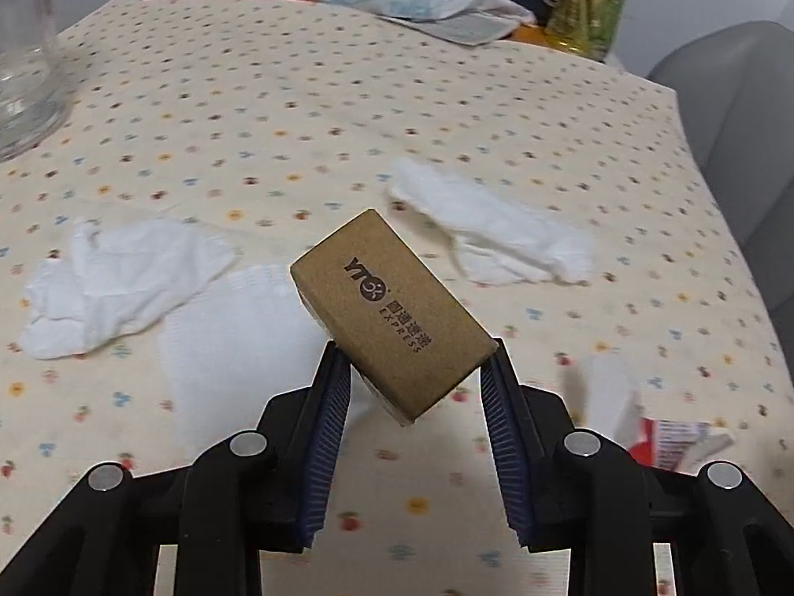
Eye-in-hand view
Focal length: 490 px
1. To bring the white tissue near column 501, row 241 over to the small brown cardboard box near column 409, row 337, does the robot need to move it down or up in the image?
down
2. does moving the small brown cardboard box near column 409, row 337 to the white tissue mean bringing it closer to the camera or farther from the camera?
farther
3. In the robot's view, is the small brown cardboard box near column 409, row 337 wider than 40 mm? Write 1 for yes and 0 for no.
0
